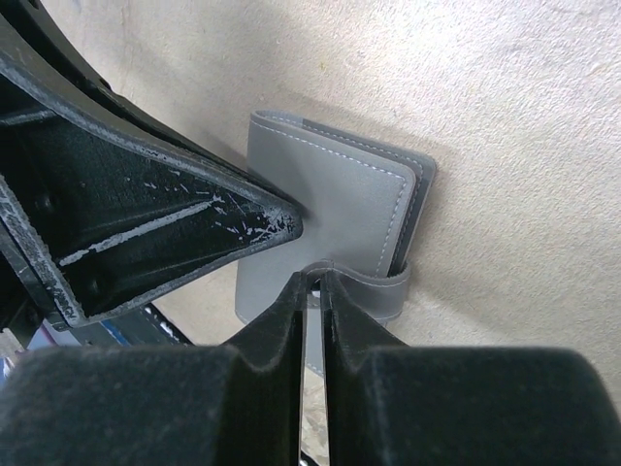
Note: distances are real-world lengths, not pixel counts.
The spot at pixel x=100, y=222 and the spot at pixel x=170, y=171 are 1.1 inches apart.
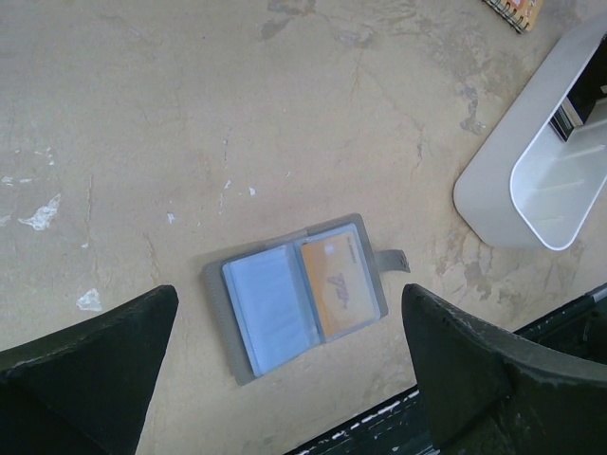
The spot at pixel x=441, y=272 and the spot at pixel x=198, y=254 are 9.9 inches apart.
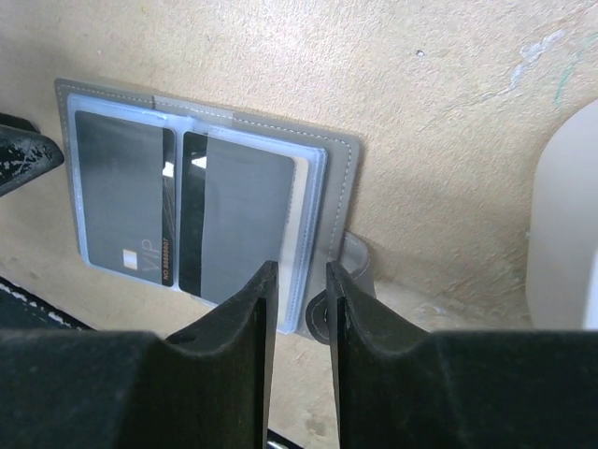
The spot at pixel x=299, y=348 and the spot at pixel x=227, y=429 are 5.4 inches apart.
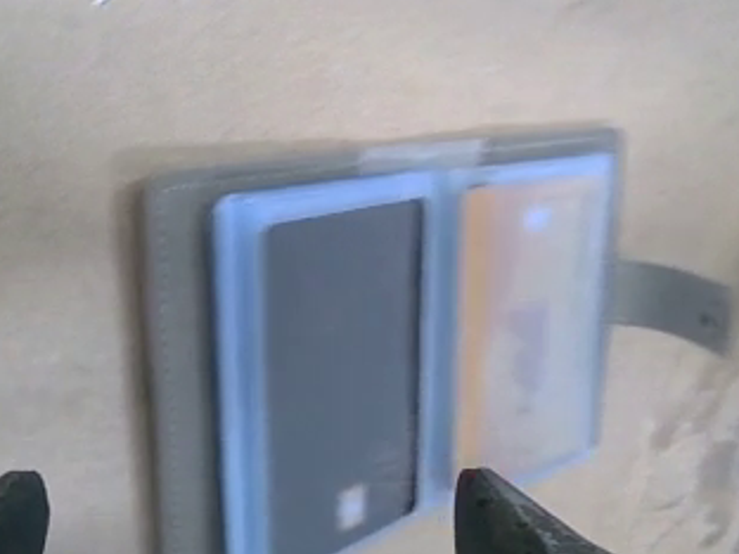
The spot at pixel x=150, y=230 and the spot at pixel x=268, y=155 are 1.4 inches apart.
